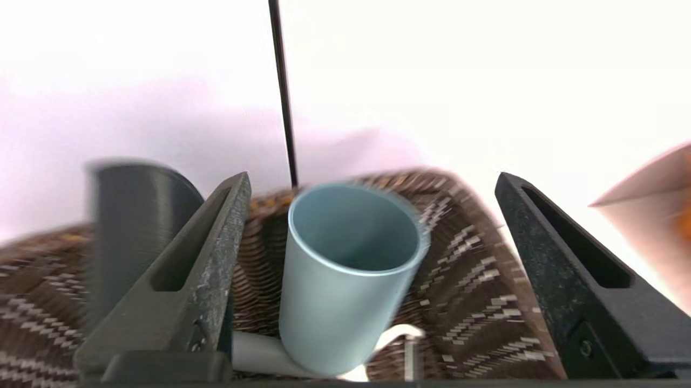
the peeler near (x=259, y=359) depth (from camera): 23.0 cm
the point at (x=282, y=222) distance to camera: 22.2 cm
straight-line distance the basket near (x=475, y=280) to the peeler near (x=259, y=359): 15.1 cm
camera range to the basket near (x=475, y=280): 22.3 cm
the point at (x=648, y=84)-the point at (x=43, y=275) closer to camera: the point at (x=43, y=275)
